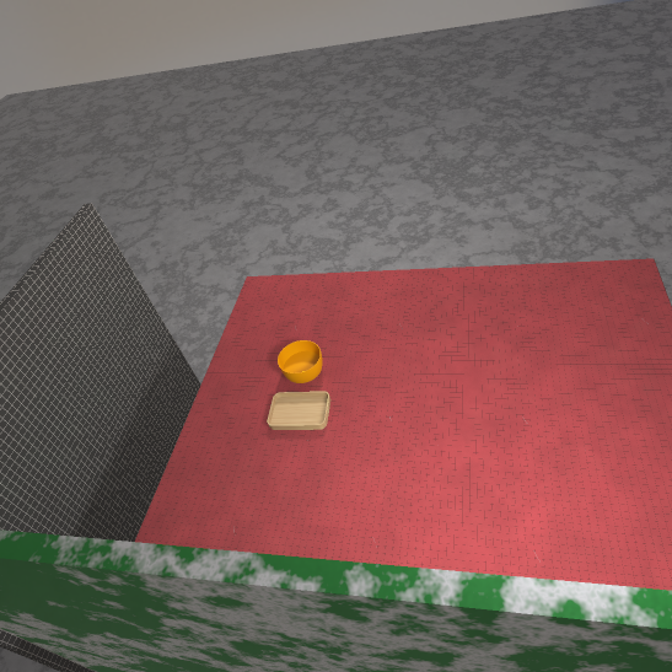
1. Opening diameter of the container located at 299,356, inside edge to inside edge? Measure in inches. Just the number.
3.2
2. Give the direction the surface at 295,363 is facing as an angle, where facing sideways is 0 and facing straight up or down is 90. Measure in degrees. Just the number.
89
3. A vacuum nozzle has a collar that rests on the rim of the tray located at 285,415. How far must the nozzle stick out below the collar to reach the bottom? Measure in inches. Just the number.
0.4
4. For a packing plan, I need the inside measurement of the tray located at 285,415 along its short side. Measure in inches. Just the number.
2.7
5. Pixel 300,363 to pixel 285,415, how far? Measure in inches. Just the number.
4.7
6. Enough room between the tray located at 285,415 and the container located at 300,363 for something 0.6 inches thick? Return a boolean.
True
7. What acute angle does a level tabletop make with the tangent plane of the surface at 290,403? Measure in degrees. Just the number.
1
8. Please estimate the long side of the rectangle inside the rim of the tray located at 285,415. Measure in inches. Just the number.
4.0
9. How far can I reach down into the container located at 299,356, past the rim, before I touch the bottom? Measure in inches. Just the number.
1.1
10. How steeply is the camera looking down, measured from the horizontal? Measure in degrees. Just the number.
44
